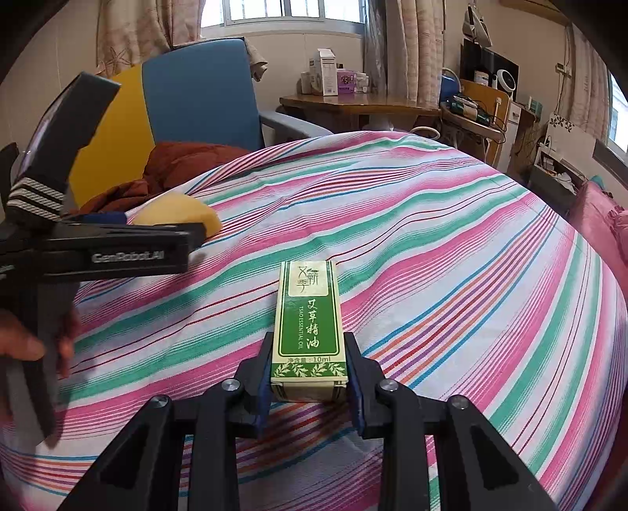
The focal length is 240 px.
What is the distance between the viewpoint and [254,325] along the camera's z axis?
140mm

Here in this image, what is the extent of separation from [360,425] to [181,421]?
2.25 inches

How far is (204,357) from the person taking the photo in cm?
12.5

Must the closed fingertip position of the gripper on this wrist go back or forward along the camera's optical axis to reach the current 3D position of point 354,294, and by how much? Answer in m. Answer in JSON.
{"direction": "forward", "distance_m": 0.021}

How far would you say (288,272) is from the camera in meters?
0.128

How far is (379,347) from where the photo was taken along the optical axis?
0.122 metres

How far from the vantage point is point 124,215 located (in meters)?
0.175

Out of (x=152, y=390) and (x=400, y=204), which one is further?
(x=400, y=204)

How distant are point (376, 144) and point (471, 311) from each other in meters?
0.320

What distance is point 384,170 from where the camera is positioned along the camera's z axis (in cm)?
27.5

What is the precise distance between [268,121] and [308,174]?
54.1 cm

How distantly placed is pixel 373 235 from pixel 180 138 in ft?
2.504

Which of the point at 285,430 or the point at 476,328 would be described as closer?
the point at 285,430

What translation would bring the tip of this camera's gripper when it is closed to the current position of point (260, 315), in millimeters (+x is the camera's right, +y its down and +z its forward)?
(-31, -11, 15)

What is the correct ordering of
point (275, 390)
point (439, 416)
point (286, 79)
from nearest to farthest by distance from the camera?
point (439, 416) < point (275, 390) < point (286, 79)

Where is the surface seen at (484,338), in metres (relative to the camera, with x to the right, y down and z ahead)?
(0.109, 0.040, 0.117)

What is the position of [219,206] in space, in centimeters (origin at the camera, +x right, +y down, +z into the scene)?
(-9.6, -7.2, 23.8)

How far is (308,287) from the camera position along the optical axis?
4.71 inches

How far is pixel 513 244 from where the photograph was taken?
0.572ft

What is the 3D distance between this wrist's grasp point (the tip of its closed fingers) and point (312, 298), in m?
0.029

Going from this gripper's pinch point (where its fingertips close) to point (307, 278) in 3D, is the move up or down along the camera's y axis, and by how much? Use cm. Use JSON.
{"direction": "up", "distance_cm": 3.4}

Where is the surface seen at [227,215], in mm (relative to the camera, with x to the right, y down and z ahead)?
(-81, -58, 224)

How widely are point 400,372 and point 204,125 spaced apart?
84.9 cm

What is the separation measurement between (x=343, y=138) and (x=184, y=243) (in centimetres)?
31.1

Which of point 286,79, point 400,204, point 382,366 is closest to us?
point 382,366

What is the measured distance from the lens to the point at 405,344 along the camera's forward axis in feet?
0.401

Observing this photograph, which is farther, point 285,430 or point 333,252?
point 333,252
